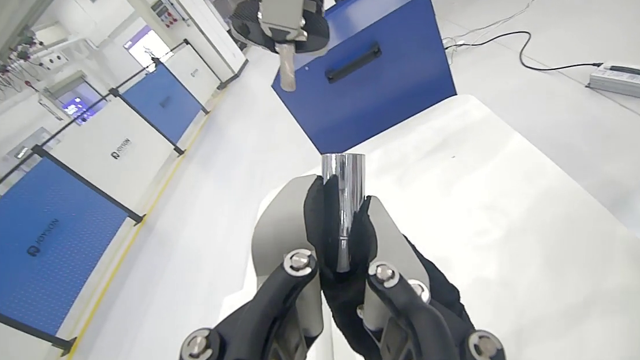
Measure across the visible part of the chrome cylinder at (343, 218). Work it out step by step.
Real size ≈ 4.9 cm
Edge pixels: (342, 152), (344, 271)
Size in the image = √((344 − 342)² + (271 − 152)²) = 119 px
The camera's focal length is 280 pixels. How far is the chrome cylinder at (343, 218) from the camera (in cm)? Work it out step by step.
Depth = focal length × real size / size in the image = 280 × 4.9 / 119 = 11.5 cm
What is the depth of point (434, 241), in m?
0.425
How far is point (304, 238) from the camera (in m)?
0.093
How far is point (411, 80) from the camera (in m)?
0.673
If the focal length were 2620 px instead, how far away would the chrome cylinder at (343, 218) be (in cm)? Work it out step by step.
Depth = focal length × real size / size in the image = 2620 × 4.9 / 119 = 107.9 cm
